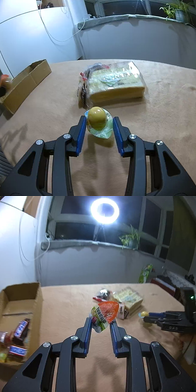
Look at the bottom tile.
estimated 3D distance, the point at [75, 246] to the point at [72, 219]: 86.8 cm
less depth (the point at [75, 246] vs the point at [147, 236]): the point at [75, 246]
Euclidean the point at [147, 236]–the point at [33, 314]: 222.6 cm
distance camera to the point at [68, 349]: 6.1 cm
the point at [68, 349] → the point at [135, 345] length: 5.3 cm
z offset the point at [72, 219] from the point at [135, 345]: 96.9 cm
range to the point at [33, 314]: 15.0 cm
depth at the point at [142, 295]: 40.5 cm
